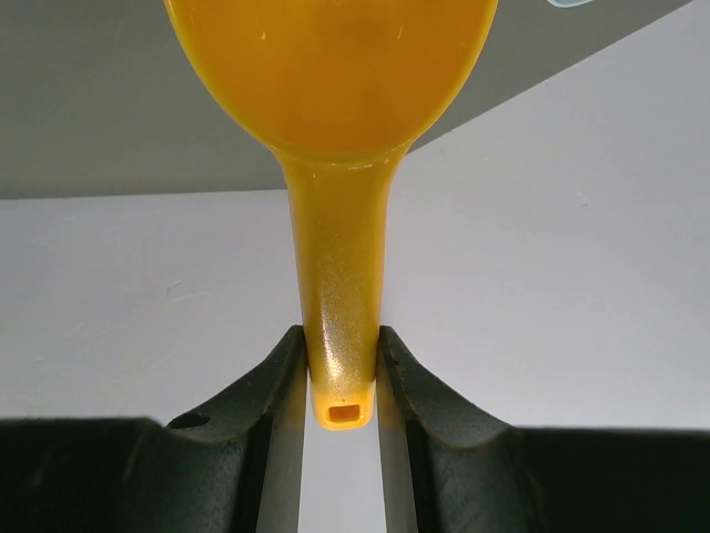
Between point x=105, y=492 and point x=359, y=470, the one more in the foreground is point x=105, y=492.
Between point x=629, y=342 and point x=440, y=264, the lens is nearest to point x=629, y=342.
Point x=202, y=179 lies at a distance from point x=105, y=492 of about 0.571 m.
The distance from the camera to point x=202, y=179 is 0.557 m.
